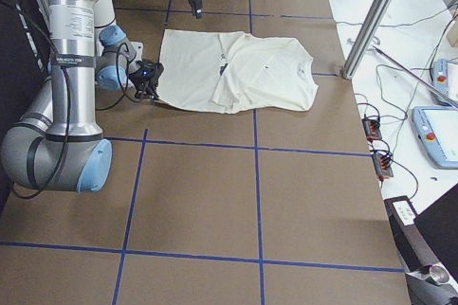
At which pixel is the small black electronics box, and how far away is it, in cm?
(371, 126), 137.7 cm
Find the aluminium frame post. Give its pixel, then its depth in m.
(379, 9), 1.172 m
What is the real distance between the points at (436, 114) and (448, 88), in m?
0.178
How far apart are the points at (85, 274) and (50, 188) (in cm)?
36.2
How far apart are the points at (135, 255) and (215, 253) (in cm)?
23.3
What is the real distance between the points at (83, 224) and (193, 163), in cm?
40.4
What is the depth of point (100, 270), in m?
0.989
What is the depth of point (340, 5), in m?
1.925
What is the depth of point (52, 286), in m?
0.963
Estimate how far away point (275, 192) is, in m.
1.130
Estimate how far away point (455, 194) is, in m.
0.860
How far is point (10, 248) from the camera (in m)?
1.024
